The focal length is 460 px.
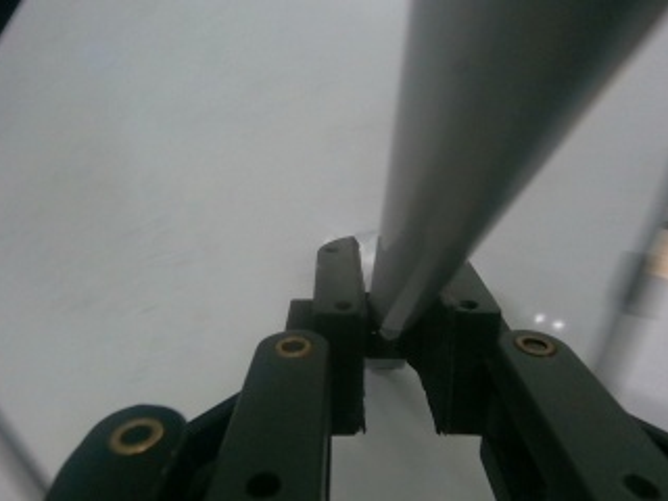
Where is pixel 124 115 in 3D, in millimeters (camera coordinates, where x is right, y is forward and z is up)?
(-98, 214, 63)

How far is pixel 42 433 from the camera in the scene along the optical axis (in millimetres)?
175

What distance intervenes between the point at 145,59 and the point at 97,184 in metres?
0.07

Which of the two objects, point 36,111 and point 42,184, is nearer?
point 42,184

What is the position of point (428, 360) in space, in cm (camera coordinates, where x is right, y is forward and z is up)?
(1.8, 8.6, -2.1)

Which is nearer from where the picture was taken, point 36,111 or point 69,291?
point 69,291

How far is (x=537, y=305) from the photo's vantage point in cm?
10.6

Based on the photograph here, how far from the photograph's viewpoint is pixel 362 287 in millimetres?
87

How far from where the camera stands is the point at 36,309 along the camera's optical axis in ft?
0.66

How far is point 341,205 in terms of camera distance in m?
0.14

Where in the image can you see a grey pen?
(476, 136)

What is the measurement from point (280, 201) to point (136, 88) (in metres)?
0.12

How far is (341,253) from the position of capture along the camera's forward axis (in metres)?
0.10

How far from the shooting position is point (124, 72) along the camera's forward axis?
226 mm

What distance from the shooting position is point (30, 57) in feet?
0.93

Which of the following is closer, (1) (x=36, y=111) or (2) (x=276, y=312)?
(2) (x=276, y=312)

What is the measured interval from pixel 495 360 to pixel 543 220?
54 millimetres

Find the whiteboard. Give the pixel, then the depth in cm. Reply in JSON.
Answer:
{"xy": [163, 157], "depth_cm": 19.1}

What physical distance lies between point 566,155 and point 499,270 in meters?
0.03
